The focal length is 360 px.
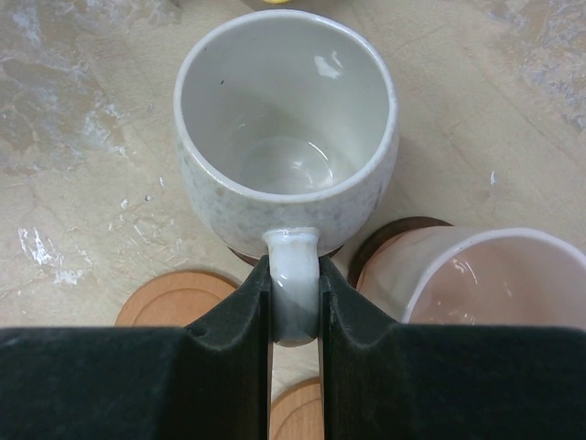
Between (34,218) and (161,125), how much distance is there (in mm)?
94

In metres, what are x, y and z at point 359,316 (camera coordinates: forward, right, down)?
(0.085, 0.014, 0.022)

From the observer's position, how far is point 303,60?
14.8 centimetres

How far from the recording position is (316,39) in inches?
5.49

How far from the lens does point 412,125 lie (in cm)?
22.5

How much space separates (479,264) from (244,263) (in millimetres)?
139

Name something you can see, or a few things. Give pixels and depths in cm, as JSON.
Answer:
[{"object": "speckled off-white ceramic mug", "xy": [286, 156], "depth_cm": 18.1}]

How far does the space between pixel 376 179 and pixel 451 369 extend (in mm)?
98

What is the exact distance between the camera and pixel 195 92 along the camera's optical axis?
0.132m

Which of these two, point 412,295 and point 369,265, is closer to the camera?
point 412,295

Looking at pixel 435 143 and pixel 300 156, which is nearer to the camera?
pixel 300 156

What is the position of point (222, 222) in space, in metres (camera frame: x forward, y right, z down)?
(0.132, -0.028, -0.001)

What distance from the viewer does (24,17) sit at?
208 millimetres

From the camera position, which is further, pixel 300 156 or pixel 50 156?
pixel 50 156

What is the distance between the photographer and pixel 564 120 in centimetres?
23.2

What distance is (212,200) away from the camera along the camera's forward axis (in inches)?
4.90

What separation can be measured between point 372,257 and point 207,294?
0.099 meters

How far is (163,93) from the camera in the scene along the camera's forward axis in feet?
0.703
